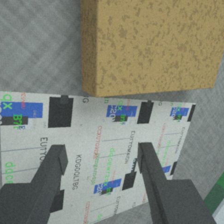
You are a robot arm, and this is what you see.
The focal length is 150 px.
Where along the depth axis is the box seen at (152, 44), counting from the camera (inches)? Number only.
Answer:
5.6
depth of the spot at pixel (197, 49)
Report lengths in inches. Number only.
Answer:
6.9
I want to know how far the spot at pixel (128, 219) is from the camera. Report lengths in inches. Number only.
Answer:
11.5
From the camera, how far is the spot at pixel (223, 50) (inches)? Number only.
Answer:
7.9
